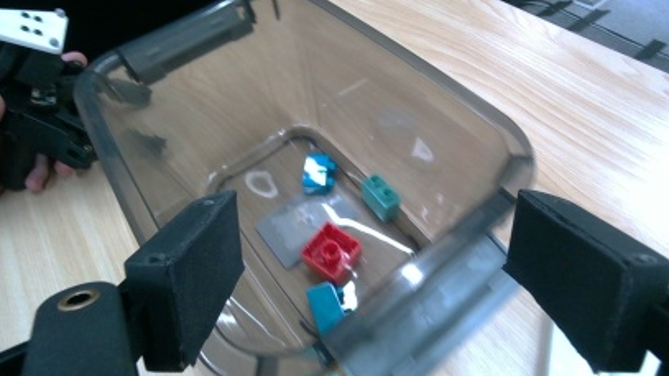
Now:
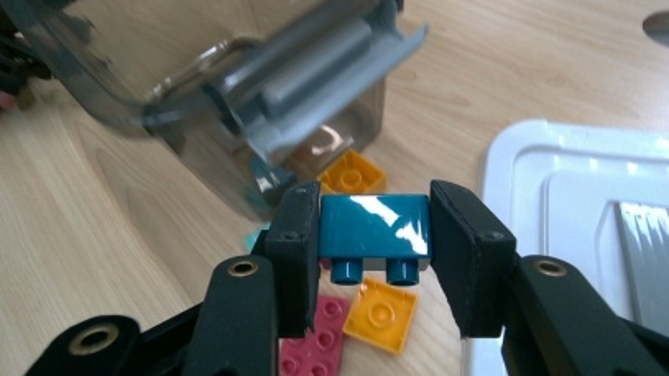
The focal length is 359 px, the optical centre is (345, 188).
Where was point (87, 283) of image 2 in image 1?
out of view
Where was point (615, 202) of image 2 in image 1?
out of view
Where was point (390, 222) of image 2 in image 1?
out of view
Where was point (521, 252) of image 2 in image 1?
out of view
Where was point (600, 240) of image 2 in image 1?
out of view
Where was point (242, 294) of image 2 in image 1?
on the gripper
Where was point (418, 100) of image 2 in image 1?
hidden
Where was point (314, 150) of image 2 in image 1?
hidden
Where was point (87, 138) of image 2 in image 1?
hidden
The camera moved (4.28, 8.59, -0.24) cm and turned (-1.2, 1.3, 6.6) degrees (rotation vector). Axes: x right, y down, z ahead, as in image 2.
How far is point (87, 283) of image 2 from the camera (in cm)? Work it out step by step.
In image 1: out of view, so can't triangulate
Depth ≈ 23.5 cm
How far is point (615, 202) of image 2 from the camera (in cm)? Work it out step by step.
In image 1: out of view, so can't triangulate
Depth ≈ 20.5 cm
